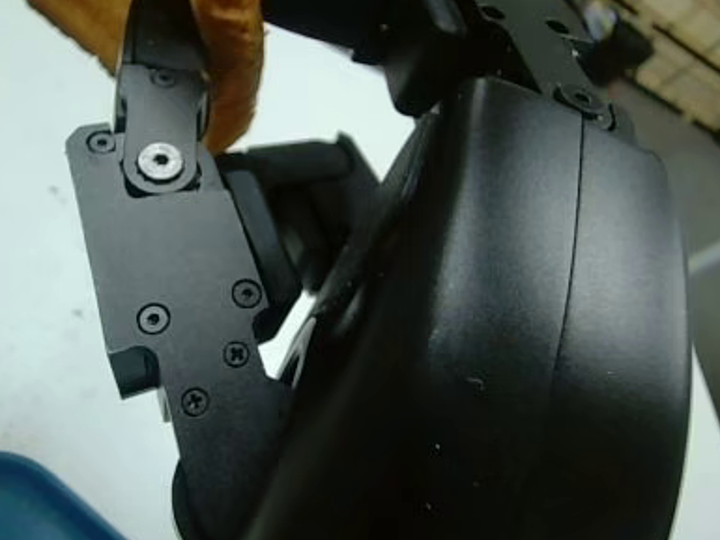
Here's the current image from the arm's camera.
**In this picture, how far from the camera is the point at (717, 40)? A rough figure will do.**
289 cm

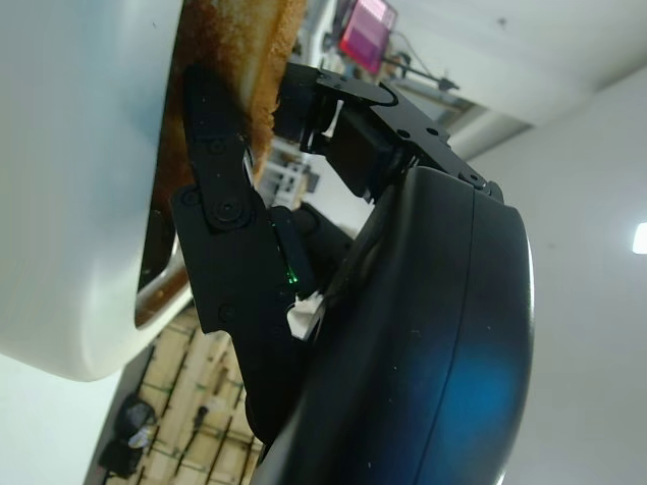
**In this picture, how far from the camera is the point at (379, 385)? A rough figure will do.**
5 cm

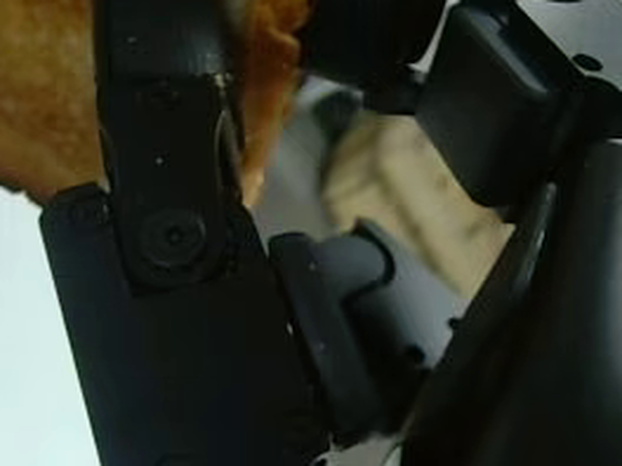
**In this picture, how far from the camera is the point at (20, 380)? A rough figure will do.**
39 cm

